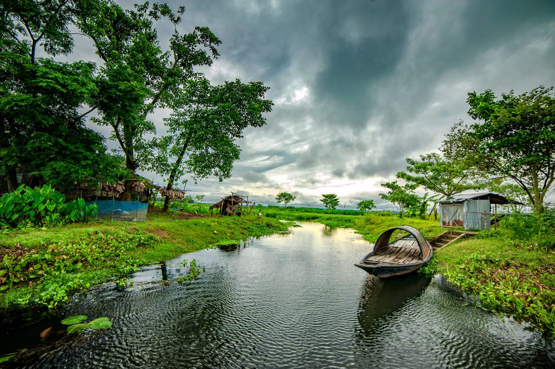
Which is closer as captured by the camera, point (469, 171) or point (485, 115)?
point (485, 115)

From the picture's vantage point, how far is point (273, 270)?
9.48m

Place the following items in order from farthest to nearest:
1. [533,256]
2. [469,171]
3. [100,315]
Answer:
[469,171] → [533,256] → [100,315]

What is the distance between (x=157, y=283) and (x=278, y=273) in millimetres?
4570

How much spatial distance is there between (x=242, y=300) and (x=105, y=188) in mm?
13800

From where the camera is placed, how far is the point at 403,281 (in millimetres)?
9078

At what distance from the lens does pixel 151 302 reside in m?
5.81

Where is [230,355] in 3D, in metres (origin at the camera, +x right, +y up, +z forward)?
(-0.89, -3.26, 4.10)

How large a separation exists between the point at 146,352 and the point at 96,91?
43.7 ft

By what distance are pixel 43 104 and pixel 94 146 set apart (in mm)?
2688

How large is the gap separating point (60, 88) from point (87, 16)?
9112mm

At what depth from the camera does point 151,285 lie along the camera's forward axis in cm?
685

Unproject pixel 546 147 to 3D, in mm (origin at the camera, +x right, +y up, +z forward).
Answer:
(14531, 2010, 11641)

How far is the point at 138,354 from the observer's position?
394cm

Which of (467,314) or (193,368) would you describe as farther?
(467,314)

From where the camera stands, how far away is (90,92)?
38.5 ft

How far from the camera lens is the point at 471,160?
54.9 ft

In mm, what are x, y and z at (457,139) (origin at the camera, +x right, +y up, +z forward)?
(20321, 5044, 24359)

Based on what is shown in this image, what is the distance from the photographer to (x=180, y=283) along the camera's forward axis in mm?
7262

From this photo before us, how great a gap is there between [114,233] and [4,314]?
15.6ft

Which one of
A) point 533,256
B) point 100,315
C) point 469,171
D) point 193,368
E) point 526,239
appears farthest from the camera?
point 469,171

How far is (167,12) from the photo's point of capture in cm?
1942

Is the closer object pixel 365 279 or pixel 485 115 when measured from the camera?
pixel 365 279
